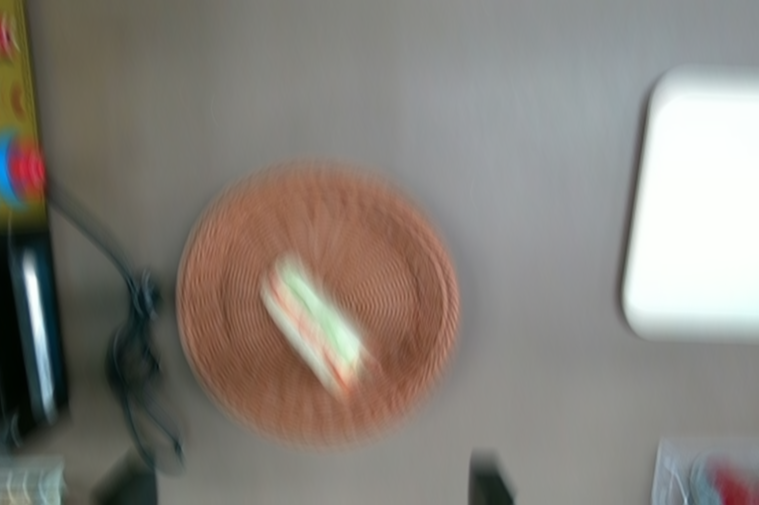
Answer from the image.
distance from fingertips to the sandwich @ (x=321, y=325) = 36 centimeters
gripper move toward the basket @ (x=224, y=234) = 12 centimeters left, 5 centimeters up and 41 centimeters forward
